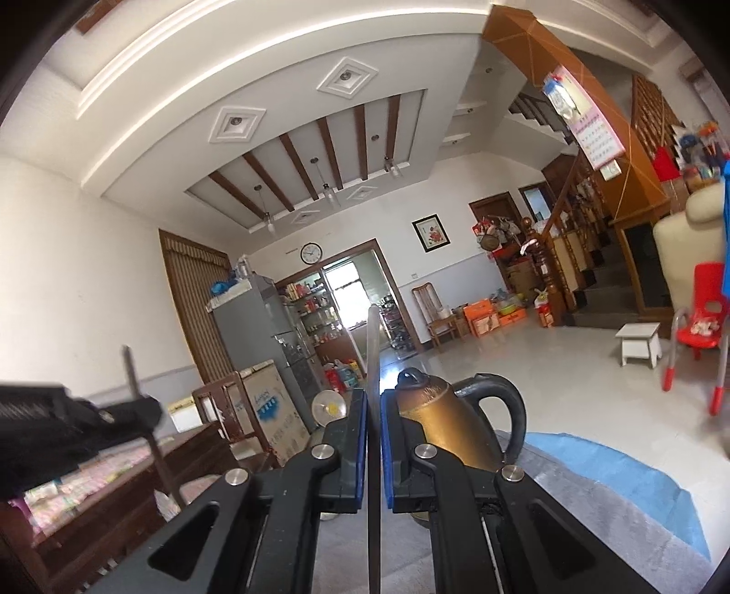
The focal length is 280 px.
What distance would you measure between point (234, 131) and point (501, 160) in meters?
4.84

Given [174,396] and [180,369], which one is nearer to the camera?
[174,396]

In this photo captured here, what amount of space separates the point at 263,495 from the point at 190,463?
81.9 centimetres

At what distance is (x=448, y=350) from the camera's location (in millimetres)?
3921

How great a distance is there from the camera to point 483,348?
128.77 inches

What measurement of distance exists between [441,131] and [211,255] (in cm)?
351.6

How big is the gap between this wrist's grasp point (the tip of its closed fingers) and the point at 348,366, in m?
4.30

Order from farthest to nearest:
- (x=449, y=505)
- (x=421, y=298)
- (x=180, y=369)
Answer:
(x=421, y=298) > (x=180, y=369) > (x=449, y=505)

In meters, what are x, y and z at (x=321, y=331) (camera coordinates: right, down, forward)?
(-0.798, 0.164, 4.662)

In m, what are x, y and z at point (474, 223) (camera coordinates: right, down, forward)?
(1.853, -1.749, 4.522)

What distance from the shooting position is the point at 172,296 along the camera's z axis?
2.24 meters

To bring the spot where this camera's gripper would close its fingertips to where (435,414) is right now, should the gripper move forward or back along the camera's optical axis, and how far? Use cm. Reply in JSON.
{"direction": "forward", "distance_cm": 20.2}

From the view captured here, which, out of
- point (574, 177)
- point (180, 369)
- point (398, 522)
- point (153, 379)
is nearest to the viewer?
point (398, 522)

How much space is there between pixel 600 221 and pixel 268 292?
4.12m

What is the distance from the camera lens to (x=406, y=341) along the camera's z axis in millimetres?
4878

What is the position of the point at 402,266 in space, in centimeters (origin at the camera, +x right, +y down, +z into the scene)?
(54.9, -92.9, 459.7)

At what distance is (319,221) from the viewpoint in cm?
458.7

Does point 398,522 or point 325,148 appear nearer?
point 398,522

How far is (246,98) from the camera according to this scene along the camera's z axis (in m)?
1.42

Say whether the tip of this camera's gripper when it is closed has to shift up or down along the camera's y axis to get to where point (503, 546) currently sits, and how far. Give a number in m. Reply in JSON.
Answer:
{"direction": "down", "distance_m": 0.023}

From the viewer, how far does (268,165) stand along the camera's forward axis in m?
2.57

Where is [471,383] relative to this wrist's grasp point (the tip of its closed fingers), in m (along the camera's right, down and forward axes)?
(0.138, 0.047, 0.233)

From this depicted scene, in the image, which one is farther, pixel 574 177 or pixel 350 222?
pixel 350 222

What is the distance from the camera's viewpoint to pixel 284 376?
2830mm

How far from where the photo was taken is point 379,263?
15.273 ft

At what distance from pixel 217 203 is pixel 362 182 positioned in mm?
2127

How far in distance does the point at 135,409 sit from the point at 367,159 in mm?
3860
